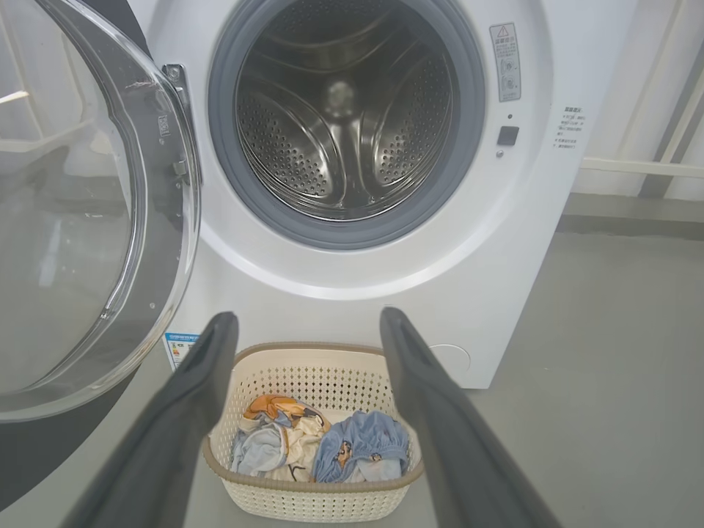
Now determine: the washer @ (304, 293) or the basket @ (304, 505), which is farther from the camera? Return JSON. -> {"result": "washer"}
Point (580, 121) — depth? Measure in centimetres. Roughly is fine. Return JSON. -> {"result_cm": 43}
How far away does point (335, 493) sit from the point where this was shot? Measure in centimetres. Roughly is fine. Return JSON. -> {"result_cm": 40}
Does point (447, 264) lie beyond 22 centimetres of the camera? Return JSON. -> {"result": true}
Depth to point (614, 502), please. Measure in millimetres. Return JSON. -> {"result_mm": 546}
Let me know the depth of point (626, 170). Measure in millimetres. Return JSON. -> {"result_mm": 1363}
